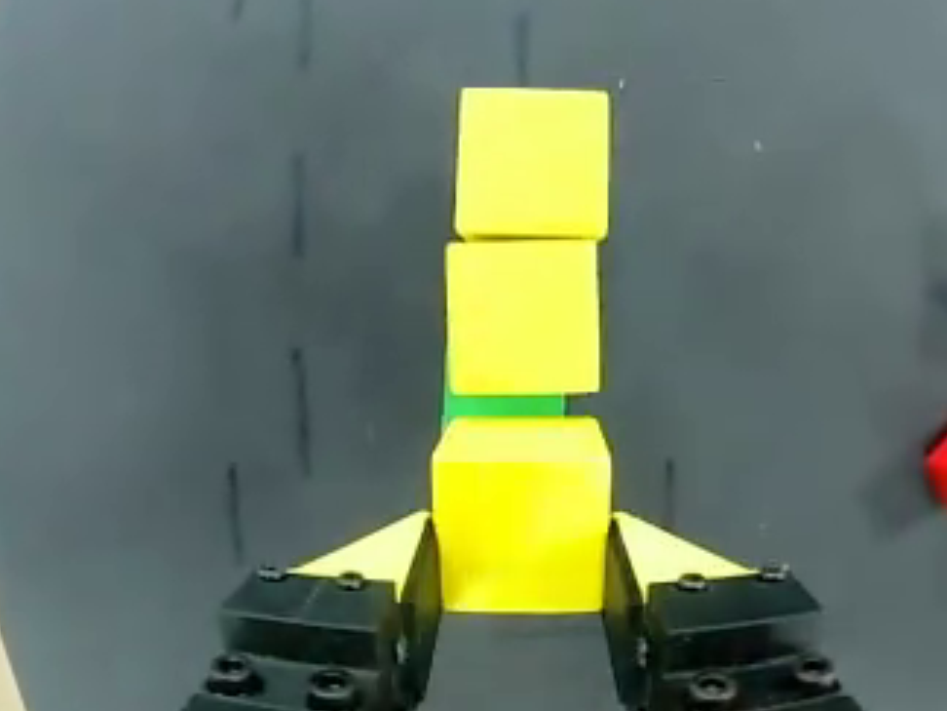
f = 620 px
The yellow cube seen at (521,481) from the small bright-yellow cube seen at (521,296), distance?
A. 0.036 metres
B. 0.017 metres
A
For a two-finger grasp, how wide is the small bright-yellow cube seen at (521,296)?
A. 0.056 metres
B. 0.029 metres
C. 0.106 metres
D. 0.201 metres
B
